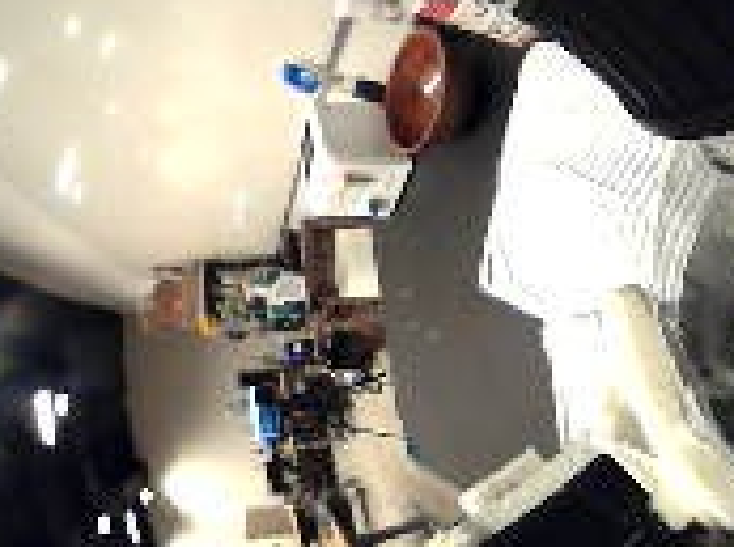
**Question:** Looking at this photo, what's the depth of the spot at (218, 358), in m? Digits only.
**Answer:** 5.467

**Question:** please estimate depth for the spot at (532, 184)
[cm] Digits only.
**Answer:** 32.9

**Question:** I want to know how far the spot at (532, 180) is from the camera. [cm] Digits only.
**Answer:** 32.8

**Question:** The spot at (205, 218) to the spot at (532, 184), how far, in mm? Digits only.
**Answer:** 1612

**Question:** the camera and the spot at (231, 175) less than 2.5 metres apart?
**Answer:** Yep.

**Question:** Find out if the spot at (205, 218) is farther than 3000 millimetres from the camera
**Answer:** Nope.

